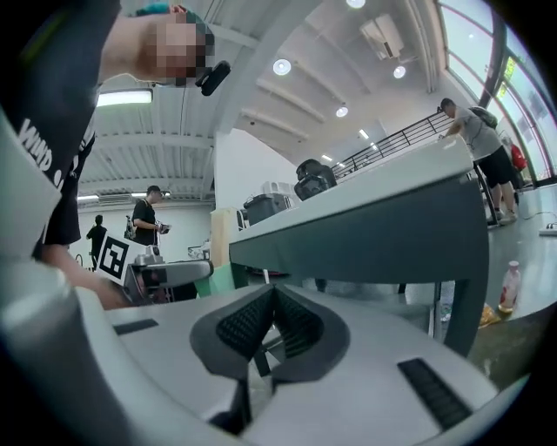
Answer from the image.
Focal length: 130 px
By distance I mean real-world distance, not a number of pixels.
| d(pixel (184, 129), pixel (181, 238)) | 3.24 m |
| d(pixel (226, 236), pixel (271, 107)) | 6.38 m |
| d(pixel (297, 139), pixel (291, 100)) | 2.30 m |
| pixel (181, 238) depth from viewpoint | 3.69 m |
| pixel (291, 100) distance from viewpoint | 4.16 m |
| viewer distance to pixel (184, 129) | 1.76 m |
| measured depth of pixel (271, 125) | 5.28 m |
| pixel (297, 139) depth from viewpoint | 6.36 m |
